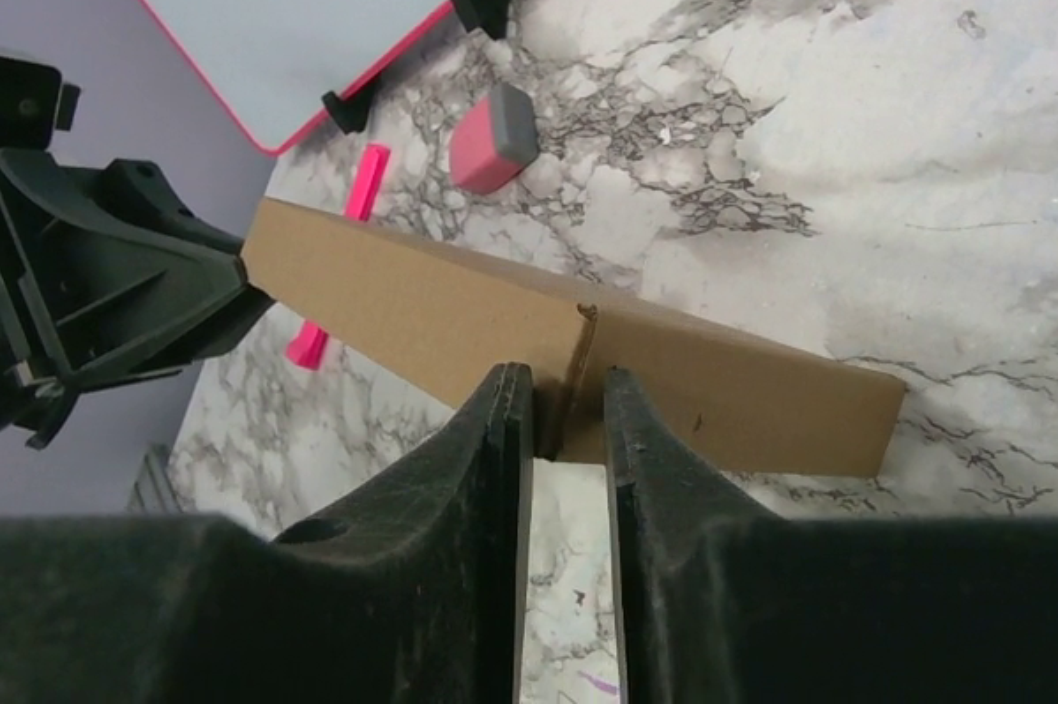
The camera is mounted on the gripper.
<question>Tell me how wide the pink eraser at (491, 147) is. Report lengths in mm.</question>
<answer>57</answer>
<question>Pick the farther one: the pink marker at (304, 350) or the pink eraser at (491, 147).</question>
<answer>pink marker</answer>
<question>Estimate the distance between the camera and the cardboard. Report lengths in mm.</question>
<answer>177</answer>
